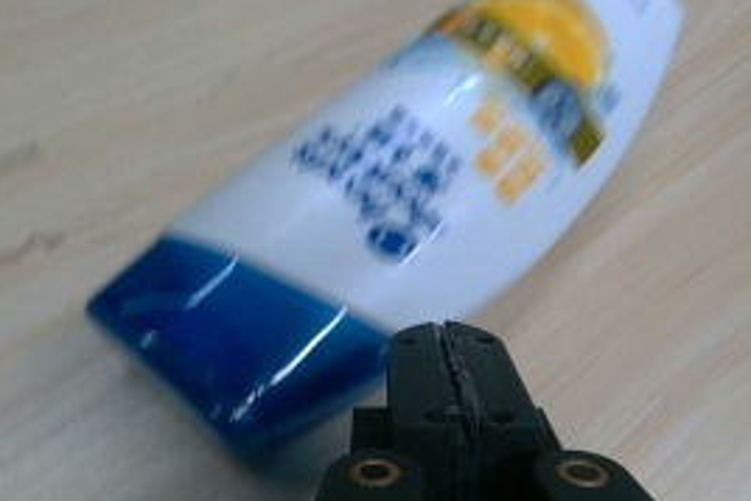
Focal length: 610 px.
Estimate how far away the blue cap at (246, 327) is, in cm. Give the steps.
Actual size ≈ 2.8 cm
Endpoints: (186, 394), (285, 284)
Size in the image = √((285 - 186)² + (394 - 284)²) = 148 px
Depth = focal length × actual size / size in the image = 610 × 2.8 / 148 = 11.5 cm
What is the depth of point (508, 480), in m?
0.077
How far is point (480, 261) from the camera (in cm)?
13.4
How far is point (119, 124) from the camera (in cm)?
16.1
